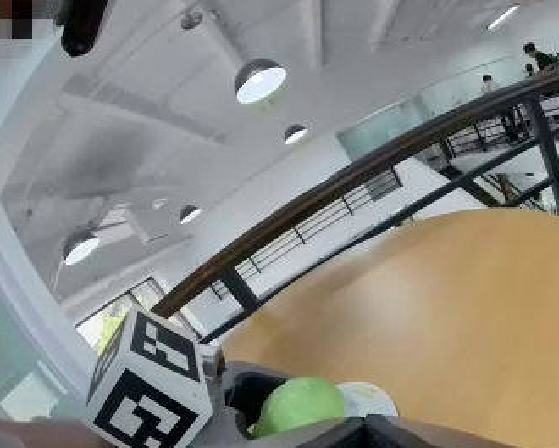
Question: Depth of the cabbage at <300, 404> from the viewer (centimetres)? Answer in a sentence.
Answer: I'd say 18.8 cm.

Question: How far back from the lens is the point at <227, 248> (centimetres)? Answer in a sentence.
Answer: That's 95.0 cm.

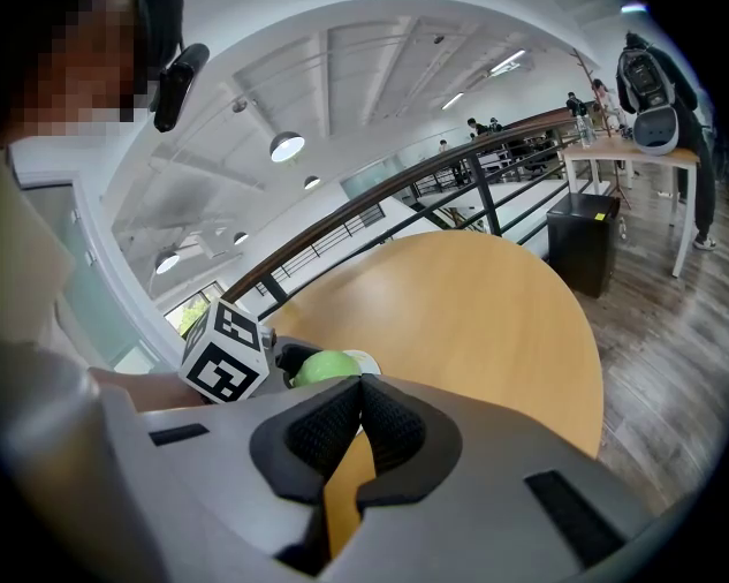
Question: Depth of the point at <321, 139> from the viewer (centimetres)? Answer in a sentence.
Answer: I'd say 474.8 cm.

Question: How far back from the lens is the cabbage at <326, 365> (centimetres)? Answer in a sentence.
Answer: That's 21.6 cm.

